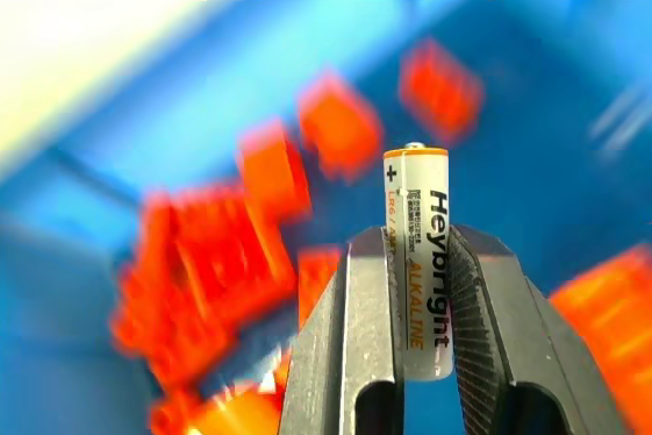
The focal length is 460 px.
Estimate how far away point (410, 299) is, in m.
0.09
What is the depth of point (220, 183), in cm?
20.1
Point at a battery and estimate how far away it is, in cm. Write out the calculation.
Pixel: (416, 258)
Edge pixels: (415, 145), (421, 380)
Apparent size = sqrt((421 - 415)^2 + (380 - 145)^2) = 235 px
Real size: about 4.8 cm
Distance from the camera = focal length * real size / apparent size = 460 * 4.8 / 235 = 9.4 cm
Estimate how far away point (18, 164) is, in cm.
16.7
